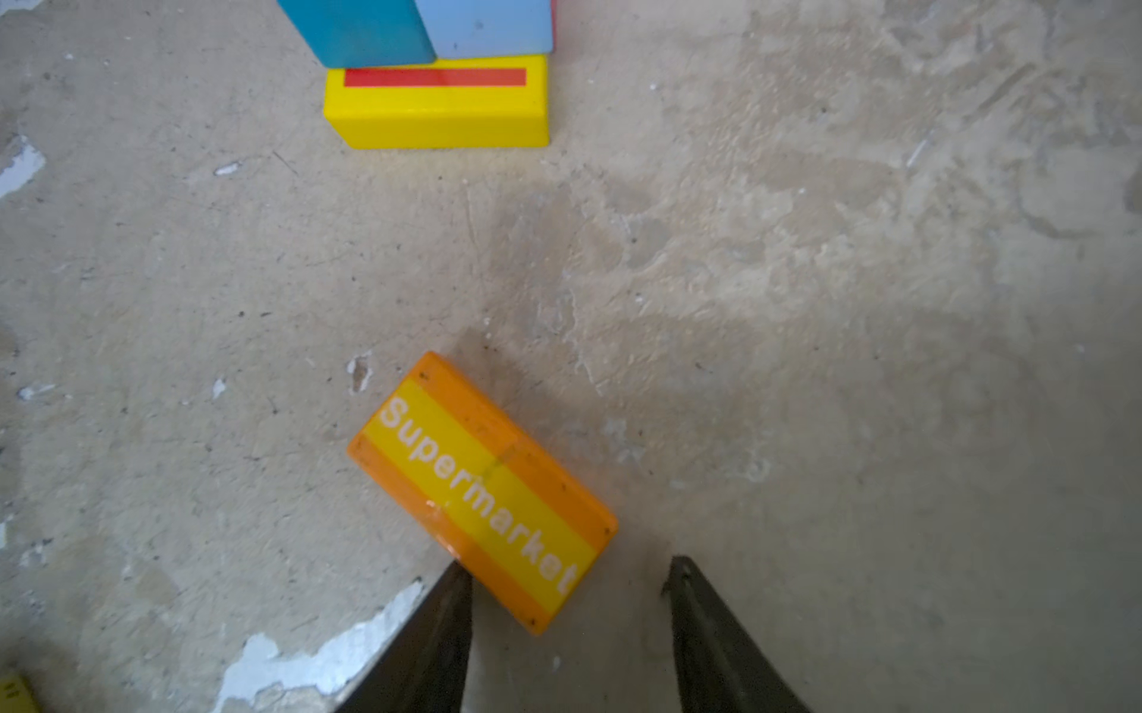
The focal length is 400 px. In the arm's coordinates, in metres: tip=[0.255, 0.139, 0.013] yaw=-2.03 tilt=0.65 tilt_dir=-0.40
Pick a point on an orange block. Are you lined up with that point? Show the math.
Orange block: at (489, 494)
Spot straight below the gripper: (565, 582)
Gap right in the image ≈ -0.016 m
Gap up in the image ≈ 0.020 m
Image right, in the arm's axes = (cos(yaw), sin(yaw)) = (cos(-2.03), sin(-2.03)) = (-0.443, -0.896)
Image up, in the arm's axes = (-sin(yaw), cos(yaw)) = (0.896, -0.443)
Move = gap right × image right + gap up × image up = -0.016 × (-0.443, -0.896) + 0.020 × (0.896, -0.443) = (0.025, 0.005) m
New position = tip + move = (0.255, 0.139) + (0.025, 0.005) = (0.280, 0.144) m
Distance to move = √(0.025² + 0.005²) = 0.025 m
Lined up (within 0.02 m)? 0.025 ≥ 0.02, so no
